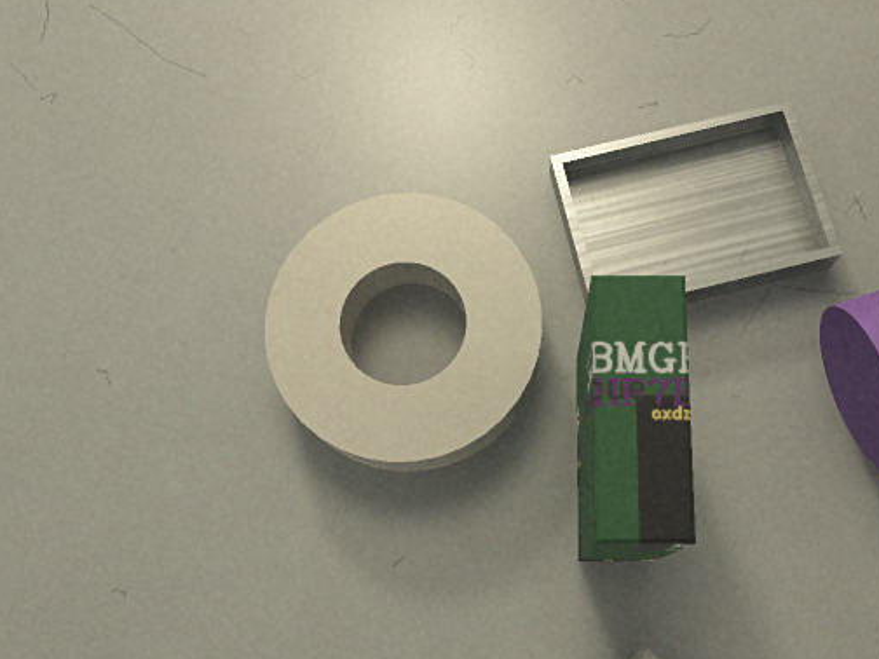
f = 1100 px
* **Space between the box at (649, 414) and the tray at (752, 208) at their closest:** 0.009 m
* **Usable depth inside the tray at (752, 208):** 0.010 m
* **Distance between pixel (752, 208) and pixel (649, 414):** 0.110 m
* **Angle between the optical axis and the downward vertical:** 15 degrees
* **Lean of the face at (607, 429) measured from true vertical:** 89 degrees
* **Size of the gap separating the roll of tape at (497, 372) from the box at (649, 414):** 0.010 m
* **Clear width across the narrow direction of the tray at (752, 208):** 0.040 m
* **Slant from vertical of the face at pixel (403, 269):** 2 degrees
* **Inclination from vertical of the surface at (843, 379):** 0 degrees
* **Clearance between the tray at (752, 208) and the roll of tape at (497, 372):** 0.013 m
